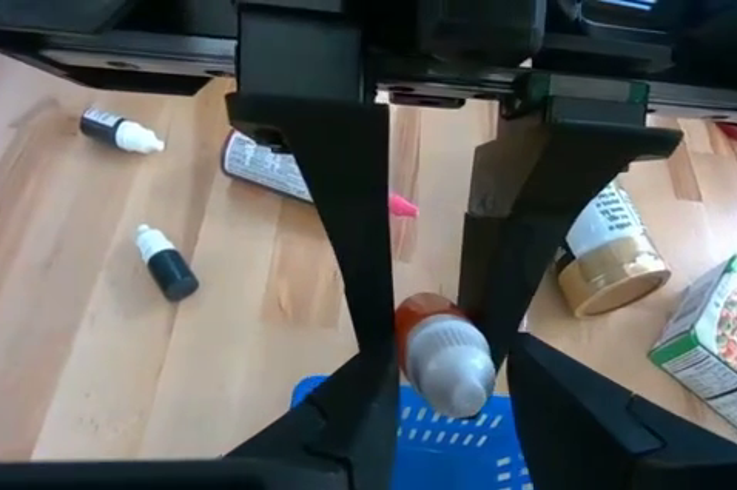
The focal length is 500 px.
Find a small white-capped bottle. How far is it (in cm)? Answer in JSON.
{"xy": [113, 130], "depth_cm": 30.2}
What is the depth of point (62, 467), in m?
0.035
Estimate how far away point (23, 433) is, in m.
0.232
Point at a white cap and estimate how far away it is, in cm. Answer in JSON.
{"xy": [447, 353], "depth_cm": 9.3}
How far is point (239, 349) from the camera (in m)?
0.267
